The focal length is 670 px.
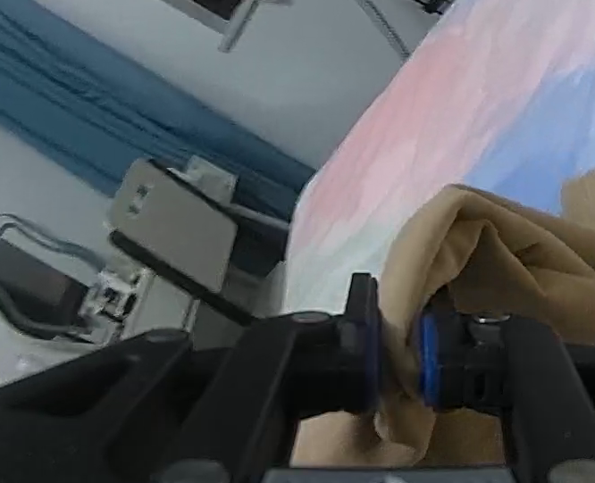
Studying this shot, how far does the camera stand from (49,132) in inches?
90.21

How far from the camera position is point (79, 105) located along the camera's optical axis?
2193 mm

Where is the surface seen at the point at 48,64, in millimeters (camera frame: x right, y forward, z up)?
(-875, 2126, 575)

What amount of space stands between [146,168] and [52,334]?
588 millimetres

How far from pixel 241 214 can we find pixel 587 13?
169.4 centimetres

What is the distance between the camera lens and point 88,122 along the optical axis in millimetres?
2239

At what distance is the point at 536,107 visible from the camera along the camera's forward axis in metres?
0.530

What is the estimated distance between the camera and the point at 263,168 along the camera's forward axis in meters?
2.292

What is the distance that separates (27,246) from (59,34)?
0.717 meters

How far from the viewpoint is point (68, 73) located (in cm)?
214.2

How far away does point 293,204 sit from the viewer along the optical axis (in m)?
2.328

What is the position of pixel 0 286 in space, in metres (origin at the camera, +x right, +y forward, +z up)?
(-0.908, 1.889, -0.163)

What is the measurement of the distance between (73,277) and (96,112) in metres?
0.568

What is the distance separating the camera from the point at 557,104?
500 millimetres

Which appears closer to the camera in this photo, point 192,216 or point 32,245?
point 192,216

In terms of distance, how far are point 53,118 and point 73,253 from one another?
1.633 ft

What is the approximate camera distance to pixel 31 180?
7.501ft

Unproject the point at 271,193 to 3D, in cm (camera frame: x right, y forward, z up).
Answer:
(-9.2, 231.4, 16.7)

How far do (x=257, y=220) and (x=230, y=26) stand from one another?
2.075ft
